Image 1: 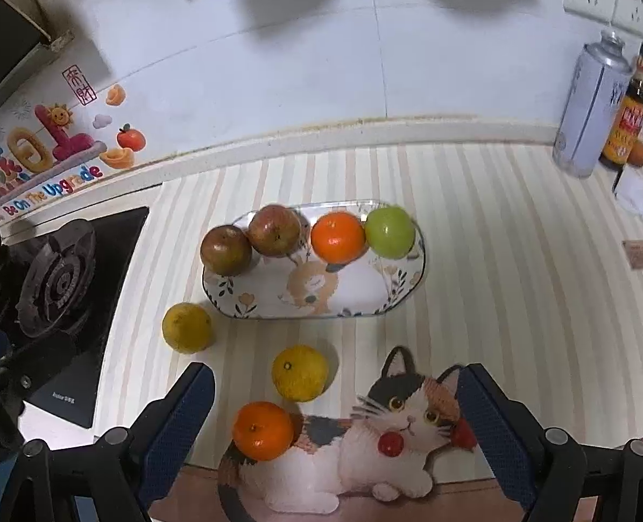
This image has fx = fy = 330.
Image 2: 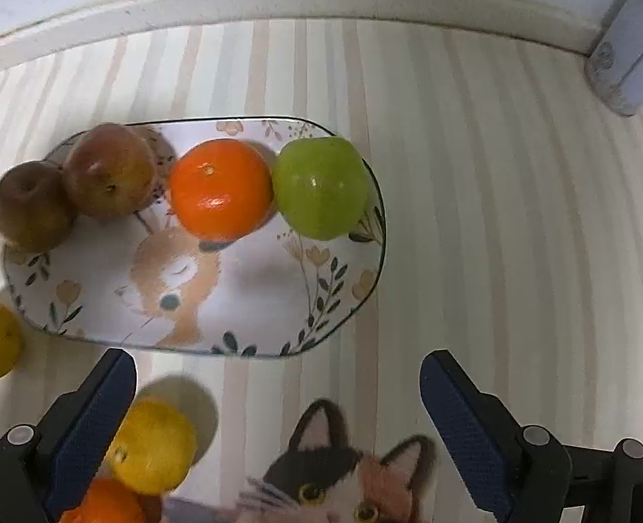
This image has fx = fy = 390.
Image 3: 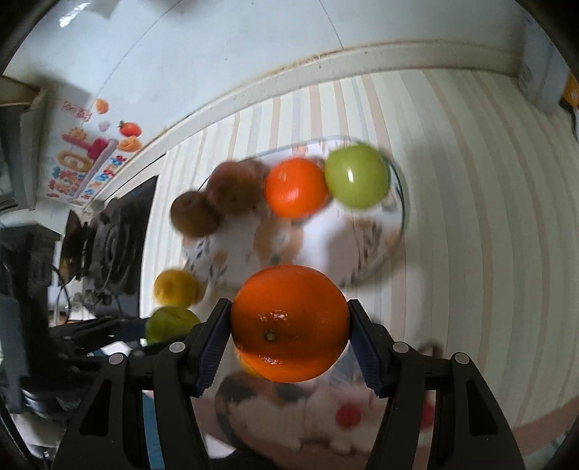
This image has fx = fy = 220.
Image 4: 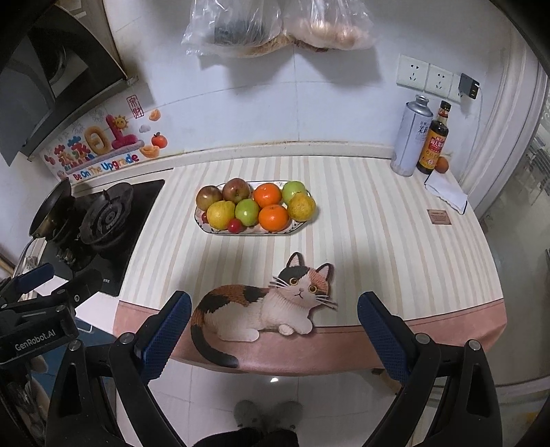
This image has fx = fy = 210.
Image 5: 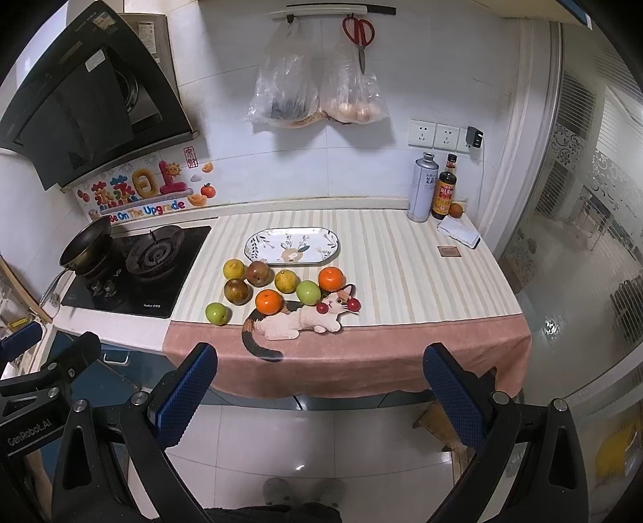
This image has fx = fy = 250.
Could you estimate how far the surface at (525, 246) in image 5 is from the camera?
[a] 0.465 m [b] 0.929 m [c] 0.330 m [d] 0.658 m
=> d
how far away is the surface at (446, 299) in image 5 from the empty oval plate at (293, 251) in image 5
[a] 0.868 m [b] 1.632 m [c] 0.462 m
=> c
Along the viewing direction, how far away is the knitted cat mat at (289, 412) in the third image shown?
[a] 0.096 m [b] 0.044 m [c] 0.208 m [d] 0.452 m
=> c
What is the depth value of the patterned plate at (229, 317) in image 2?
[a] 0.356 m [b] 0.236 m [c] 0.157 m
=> b
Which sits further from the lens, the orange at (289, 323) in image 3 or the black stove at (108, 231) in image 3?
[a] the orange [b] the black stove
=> b
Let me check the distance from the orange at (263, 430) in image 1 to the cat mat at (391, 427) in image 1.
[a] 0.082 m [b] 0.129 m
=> b
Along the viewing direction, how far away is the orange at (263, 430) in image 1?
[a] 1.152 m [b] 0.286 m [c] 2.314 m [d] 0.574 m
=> b
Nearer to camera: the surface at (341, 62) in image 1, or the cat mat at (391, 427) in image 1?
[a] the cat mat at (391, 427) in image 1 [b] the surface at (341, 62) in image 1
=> a
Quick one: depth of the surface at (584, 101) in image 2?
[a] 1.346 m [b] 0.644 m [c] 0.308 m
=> c
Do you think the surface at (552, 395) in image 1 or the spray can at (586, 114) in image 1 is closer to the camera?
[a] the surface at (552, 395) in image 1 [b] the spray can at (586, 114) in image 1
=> a
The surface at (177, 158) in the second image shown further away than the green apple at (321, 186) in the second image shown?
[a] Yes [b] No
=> a
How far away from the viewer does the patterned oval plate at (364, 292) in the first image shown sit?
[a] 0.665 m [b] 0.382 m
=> b
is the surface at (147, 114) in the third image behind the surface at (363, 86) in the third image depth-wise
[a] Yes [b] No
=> a
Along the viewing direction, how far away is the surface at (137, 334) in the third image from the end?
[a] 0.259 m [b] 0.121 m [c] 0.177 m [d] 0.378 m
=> c
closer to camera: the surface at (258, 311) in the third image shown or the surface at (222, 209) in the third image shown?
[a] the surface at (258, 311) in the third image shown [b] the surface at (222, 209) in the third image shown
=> a
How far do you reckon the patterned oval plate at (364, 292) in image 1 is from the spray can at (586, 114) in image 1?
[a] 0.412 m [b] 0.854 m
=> a
